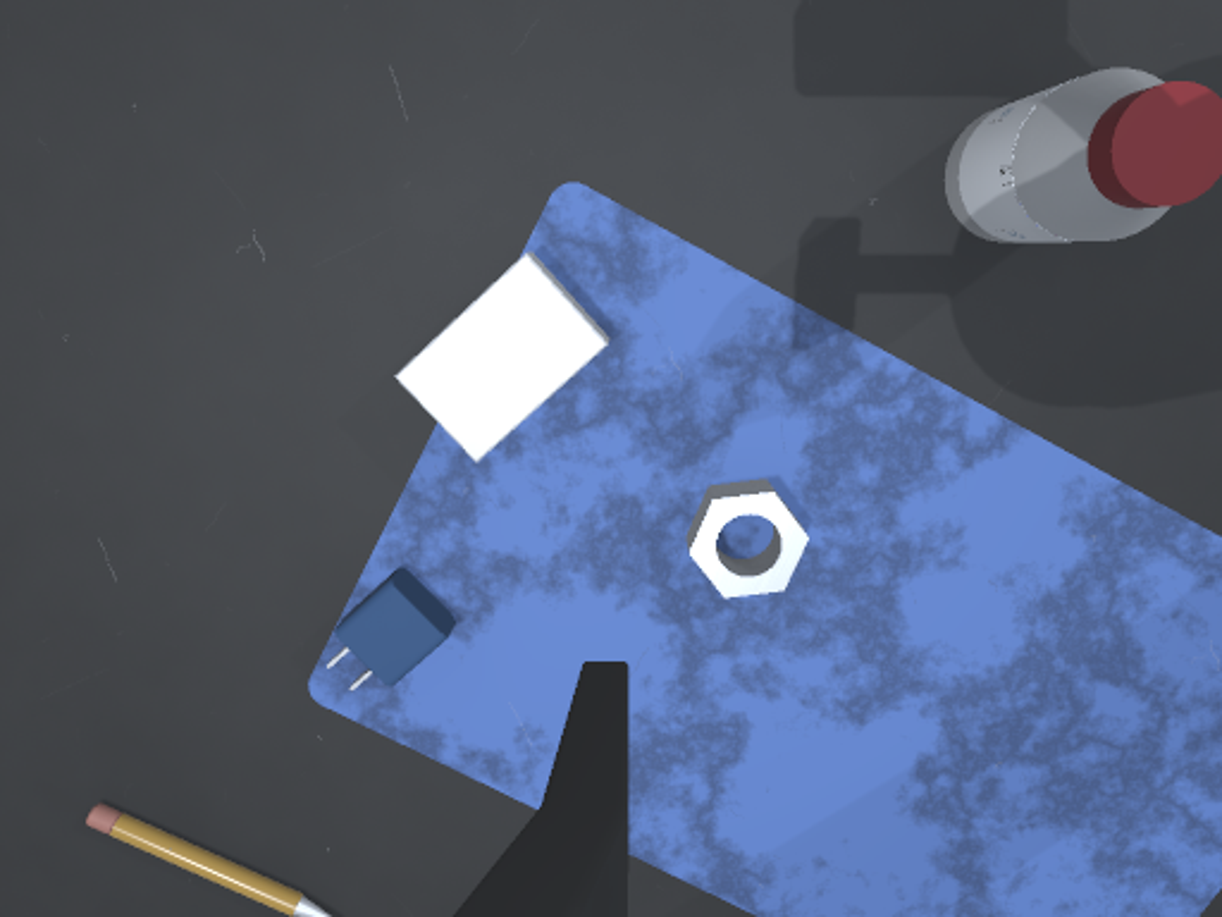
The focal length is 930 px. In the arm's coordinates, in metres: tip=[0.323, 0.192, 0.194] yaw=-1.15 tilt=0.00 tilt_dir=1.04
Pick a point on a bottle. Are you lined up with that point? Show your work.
Bottle: pixel (1087, 158)
Where the gripper would land: (754, 387)
Offset right in the image ≈ 0.074 m
Offset up in the image ≈ 0.074 m
Image right, in the arm's axes = (cos(yaw), sin(yaw)) = (cos(-1.15), sin(-1.15)) = (0.408, -0.913)
Image up, in the arm's axes = (-sin(yaw), cos(yaw)) = (0.913, 0.408)
Move = offset right × image right + offset up × image up = 0.074 × (0.408, -0.913) + 0.074 × (0.913, 0.408) = (0.098, -0.037) m
Goal = tip + move = (0.323, 0.192) + (0.098, -0.037) = (0.421, 0.155) m
Distance to move = √(0.098² + (-0.037)²) = 0.105 m
Lined up (within 0.02 m)? 0.105 ≥ 0.02, so no
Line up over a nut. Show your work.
Nut: pixel (757, 567)
Where the gripper would land: (754, 387)
Offset right in the image ≈ 0.002 m
Offset up in the image ≈ -0.067 m
Image right, in the arm's axes = (cos(yaw), sin(yaw)) = (cos(-1.15), sin(-1.15)) = (0.408, -0.913)
Image up, in the arm's axes = (-sin(yaw), cos(yaw)) = (0.913, 0.408)
Move = offset right × image right + offset up × image up = 0.002 × (0.408, -0.913) + (-0.067) × (0.913, 0.408) = (-0.060, -0.029) m
Goal = tip + move = (0.323, 0.192) + (-0.060, -0.029) = (0.263, 0.163) m
Distance to move = √((-0.060)² + (-0.029)²) = 0.067 m
Lined up to begin with (within 0.02 m)? 0.067 ≥ 0.02, so no
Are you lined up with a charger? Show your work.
Charger: pixel (395, 629)
Where the gripper would land: (754, 387)
Offset right in the image ≈ -0.135 m
Offset up in the image ≈ -0.090 m
Image right, in the arm's axes = (cos(yaw), sin(yaw)) = (cos(-1.15), sin(-1.15)) = (0.408, -0.913)
Image up, in the arm's axes = (-sin(yaw), cos(yaw)) = (0.913, 0.408)
Move = offset right × image right + offset up × image up = -0.135 × (0.408, -0.913) + (-0.090) × (0.913, 0.408) = (-0.137, 0.087) m
Goal = tip + move = (0.323, 0.192) + (-0.137, 0.087) = (0.186, 0.279) m
Distance to move = √((-0.137)² + 0.087²) = 0.162 m
Lined up (within 0.02 m)? 0.162 ≥ 0.02, so no
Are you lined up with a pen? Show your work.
Pen: pixel (201, 863)
Where the gripper would land: (754, 387)
Offset right in the image ≈ -0.226 m
Offset up in the image ≈ -0.201 m
Image right, in the arm's axes = (cos(yaw), sin(yaw)) = (cos(-1.15), sin(-1.15)) = (0.408, -0.913)
Image up, in the arm's axes = (-sin(yaw), cos(yaw)) = (0.913, 0.408)
Move = offset right × image right + offset up × image up = -0.226 × (0.408, -0.913) + (-0.201) × (0.913, 0.408) = (-0.276, 0.124) m
Goal = tip + move = (0.323, 0.192) + (-0.276, 0.124) = (0.047, 0.316) m
Distance to move = √((-0.276)² + 0.124²) = 0.303 m
Lined up (within 0.02 m)? 0.303 ≥ 0.02, so no
